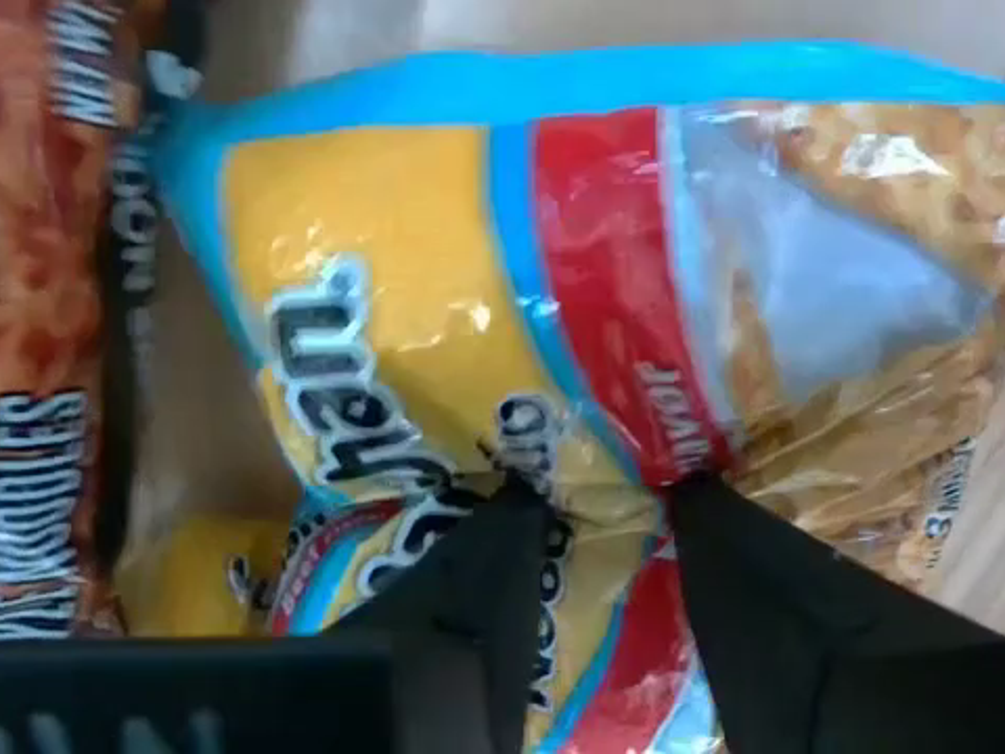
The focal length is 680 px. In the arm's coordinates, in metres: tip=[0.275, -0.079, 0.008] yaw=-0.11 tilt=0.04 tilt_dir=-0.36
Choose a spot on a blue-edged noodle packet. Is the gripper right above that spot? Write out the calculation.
Blue-edged noodle packet: at (581, 315)
Where the gripper would land: (608, 501)
Error right in the image ≈ -0.006 m
Error up in the image ≈ 0.037 m
Image right, in the arm's axes = (cos(yaw), sin(yaw)) = (cos(-0.11), sin(-0.11)) = (0.994, -0.110)
Image up, in the arm's axes = (-sin(yaw), cos(yaw)) = (0.110, 0.994)
Move = error right * image right + error up * image up = -0.006 * (0.994, -0.110) + 0.037 * (0.110, 0.994) = (-0.002, 0.037) m
Goal = tip + move = (0.275, -0.079) + (-0.002, 0.037) = (0.273, -0.042) m
Distance to move = sqrt((-0.002)^2 + 0.037^2) = 0.037 m
Lined up (within 0.02 m)? 0.037 >= 0.02, so no
